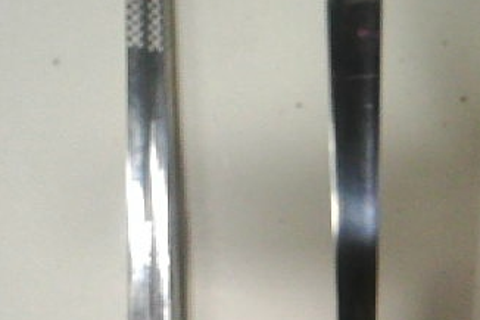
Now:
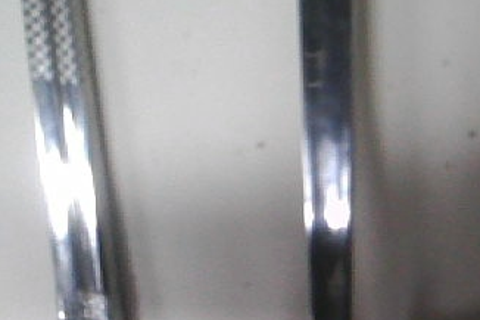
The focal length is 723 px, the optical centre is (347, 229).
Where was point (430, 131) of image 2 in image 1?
[432, 98]
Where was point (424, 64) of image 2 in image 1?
[429, 44]
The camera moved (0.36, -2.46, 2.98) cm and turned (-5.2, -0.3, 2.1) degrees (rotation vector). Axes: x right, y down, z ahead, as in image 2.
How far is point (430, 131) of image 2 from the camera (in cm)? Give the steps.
Match in image 1: (432, 98)
Lens distortion: small
Without the rotation = (432, 98) rotated by (5.2, 0.3, -2.1) degrees = (431, 26)
Disparity in y = 26 − 131 = -105 px
Pixels from centre = 26 − 229 = -203 px
Depth = (focal length × move down − pixels from centre × move ahead) / disparity = (723 × (-2.46) − (-203) × 2.98) / (-105) = (-1778.58 − (-604.94)) / (-105) = -1173.64 / (-105) = 11.2 cm
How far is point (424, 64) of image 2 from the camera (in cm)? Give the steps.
Match in image 1: (429, 44)
Lens distortion: small
Without the rotation = (429, 44) rotated by (5.2, 0.3, -2.1) degrees = (427, -31)
Disparity in y = -31 − 64 = -95 px
Pixels from centre = -31 − 229 = -260 px
Depth = (focal length × move down − pixels from centre × move ahead) / disparity = (723 × (-2.46) − (-260) × 2.98) / (-95) = (-1778.58 − (-774.8)) / (-95) = -1003.78 / (-95) = 10.6 cm
